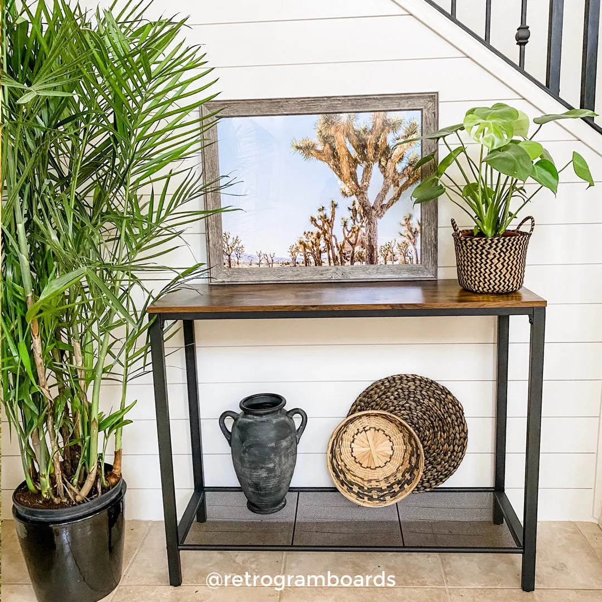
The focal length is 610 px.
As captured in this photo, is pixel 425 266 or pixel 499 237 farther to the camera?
pixel 425 266

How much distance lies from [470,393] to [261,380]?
2.29ft

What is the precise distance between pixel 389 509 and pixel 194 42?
1614 millimetres

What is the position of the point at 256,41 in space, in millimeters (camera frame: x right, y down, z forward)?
(-137, -795, 1872)

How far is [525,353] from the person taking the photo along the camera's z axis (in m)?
1.99

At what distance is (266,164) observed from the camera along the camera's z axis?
6.30 ft

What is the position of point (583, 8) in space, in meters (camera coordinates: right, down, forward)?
(1.07, -1.11, 2.31)

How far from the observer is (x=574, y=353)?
196cm

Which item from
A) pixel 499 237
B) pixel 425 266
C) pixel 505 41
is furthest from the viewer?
pixel 505 41

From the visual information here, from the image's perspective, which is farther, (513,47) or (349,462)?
(513,47)

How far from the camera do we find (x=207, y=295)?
1.78 m

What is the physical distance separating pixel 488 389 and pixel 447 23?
3.78 feet

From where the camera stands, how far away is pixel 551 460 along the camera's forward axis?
2039mm

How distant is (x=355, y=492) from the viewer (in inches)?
74.8

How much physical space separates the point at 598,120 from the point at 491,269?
2.98 ft

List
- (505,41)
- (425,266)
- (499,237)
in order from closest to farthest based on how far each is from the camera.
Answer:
1. (499,237)
2. (425,266)
3. (505,41)

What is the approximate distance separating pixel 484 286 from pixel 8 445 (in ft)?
5.48

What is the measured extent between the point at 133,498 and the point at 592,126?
193cm

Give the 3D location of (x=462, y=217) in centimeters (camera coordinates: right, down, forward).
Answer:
(51, -26, 192)

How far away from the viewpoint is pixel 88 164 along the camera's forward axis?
5.26 feet

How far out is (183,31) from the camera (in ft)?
6.17

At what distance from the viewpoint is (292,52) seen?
6.14 feet

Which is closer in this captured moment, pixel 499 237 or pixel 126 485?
pixel 499 237
